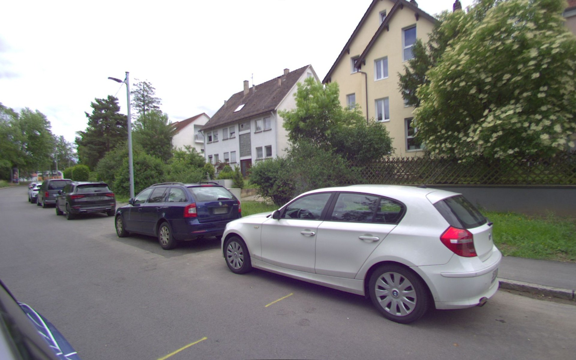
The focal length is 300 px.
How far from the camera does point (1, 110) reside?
71576mm

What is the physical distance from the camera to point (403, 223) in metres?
3.27

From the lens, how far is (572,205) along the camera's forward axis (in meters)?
8.05

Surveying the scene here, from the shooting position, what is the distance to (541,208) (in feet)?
27.9

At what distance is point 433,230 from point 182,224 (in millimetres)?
4858

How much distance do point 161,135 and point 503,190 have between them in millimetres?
41709

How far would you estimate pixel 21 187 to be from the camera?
7425 centimetres

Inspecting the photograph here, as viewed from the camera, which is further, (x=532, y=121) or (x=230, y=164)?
(x=230, y=164)

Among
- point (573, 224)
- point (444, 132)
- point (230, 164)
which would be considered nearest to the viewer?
point (573, 224)

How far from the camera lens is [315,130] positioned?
13.4 metres

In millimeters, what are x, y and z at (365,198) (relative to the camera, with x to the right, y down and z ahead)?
(3262, 770, 11944)

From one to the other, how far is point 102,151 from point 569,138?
63.8m

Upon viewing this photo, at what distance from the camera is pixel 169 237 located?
645cm

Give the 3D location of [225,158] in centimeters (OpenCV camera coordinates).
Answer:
(-696, -234, 3568)

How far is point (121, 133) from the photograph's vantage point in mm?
55650

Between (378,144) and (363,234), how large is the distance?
817 centimetres

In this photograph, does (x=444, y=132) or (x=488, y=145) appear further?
(x=444, y=132)

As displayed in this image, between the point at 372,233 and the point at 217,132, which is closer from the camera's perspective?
the point at 372,233

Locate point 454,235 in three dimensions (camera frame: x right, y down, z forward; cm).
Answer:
(171, 55, 300)

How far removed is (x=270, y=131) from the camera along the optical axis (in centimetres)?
3023

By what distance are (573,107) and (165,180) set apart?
24.2 m

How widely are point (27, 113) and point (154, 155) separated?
59260mm

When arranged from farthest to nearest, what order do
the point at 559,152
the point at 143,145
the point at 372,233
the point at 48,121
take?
the point at 48,121, the point at 143,145, the point at 559,152, the point at 372,233
